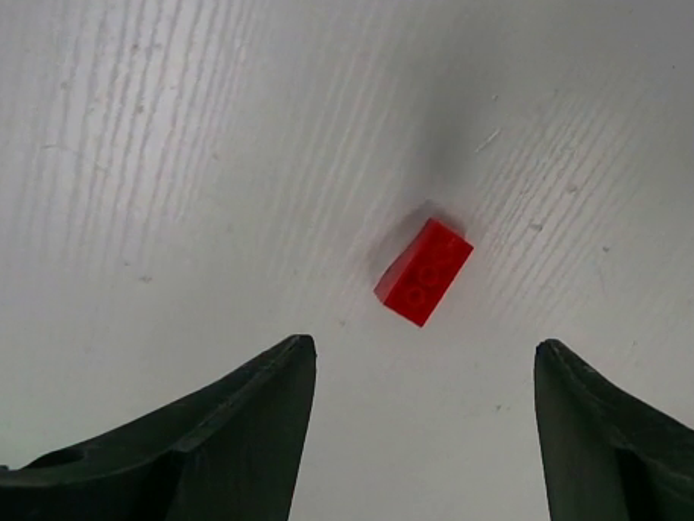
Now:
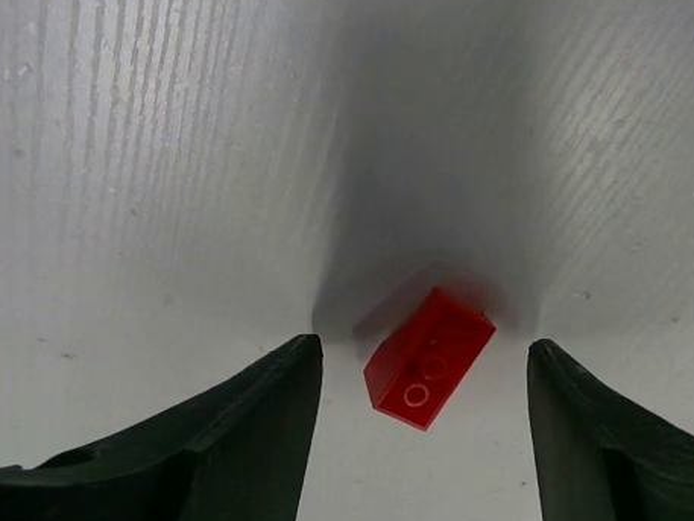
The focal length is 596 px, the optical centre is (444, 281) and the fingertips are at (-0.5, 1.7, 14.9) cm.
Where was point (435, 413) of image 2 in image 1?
[429, 312]
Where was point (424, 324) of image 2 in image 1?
[420, 245]
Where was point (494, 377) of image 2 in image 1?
[473, 289]
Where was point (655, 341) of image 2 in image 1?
[590, 264]
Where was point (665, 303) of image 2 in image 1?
[598, 235]
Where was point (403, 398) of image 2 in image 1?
[404, 298]
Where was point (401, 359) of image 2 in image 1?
[403, 268]
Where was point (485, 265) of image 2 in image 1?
[466, 202]
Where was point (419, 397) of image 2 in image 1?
[417, 298]
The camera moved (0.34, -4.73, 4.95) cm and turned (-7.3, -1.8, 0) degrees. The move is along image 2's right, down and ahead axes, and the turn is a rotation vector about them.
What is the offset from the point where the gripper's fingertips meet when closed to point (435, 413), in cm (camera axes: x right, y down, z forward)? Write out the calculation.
Same point in image 1: (429, 312)
Lens distortion: small
With the camera's turn undone = (429, 312) rotated by (7.3, 1.8, 0) degrees = (448, 236)
Disparity in y = 236 - 413 = -177 px
Pixels from centre = 236 - 281 = -45 px
Depth = (focal length * move down - pixels from centre * move ahead) / disparity = (596 * (-4.73) - (-45) * 4.95) / (-177) = (-2819.08 - (-222.75)) / (-177) = -2596.33 / (-177) = 14.7 cm
Right of the camera = (x - centre x) * depth / focal length = (435 - 444) * 14.7 / 596 = -0.2 cm
Down from the camera = (y - centre y) * depth / focal length = (413 - 281) * 14.7 / 596 = 3.3 cm
Offset = (right, down, depth) - fingertips = (-0.2, 3.3, 14.7) - (-0.5, 1.7, 14.9) = (0.3, 1.6, -0.2) cm
Between the fingers? yes
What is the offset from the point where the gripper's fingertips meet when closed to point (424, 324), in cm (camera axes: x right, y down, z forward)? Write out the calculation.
Same point in image 1: (420, 245)
Lens distortion: small
With the camera's turn undone = (420, 245) rotated by (7.3, 1.8, 0) degrees = (439, 168)
Disparity in y = 168 - 324 = -156 px
Pixels from centre = 168 - 281 = -113 px
Depth = (focal length * move down - pixels from centre * move ahead) / disparity = (596 * (-4.73) - (-113) * 4.95) / (-156) = (-2819.08 - (-559.35)) / (-156) = -2259.73 / (-156) = 14.5 cm
Right of the camera = (x - centre x) * depth / focal length = (424 - 444) * 14.5 / 596 = -0.5 cm
Down from the camera = (y - centre y) * depth / focal length = (324 - 281) * 14.5 / 596 = 1.0 cm
Offset = (right, down, depth) - fingertips = (-0.5, 1.0, 14.5) - (-0.5, 1.7, 14.9) = (0.0, -0.7, -0.4) cm
Between the fingers? yes
